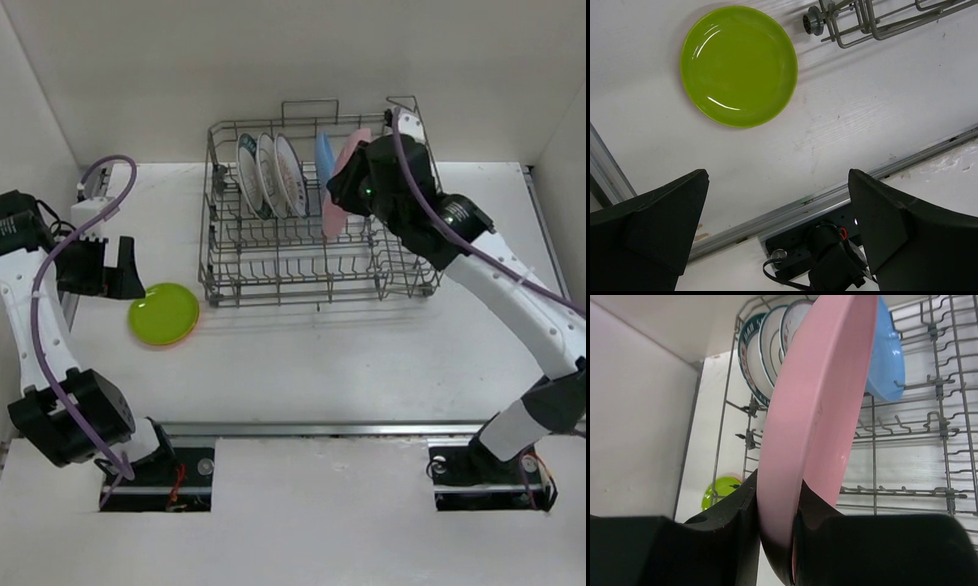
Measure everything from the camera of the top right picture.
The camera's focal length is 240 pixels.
Looking down the gripper's axis, the fingertips are behind the lime-green plate at column 740, row 64 by 210 millimetres.
The left/right displacement of the lime-green plate at column 740, row 64 relative to the tool tip is 55 millimetres to the left.
